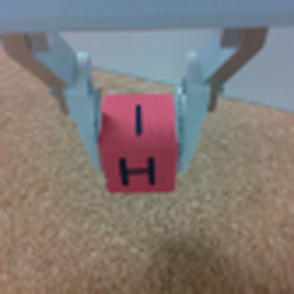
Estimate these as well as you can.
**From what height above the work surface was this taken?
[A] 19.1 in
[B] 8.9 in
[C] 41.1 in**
[B]

